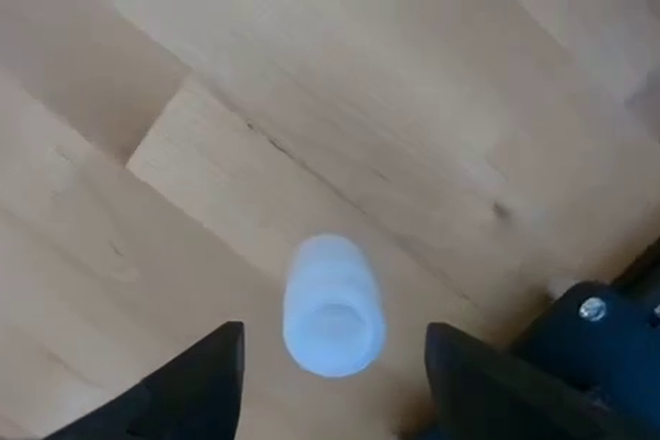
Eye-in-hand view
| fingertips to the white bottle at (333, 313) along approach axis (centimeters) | 3.2 |
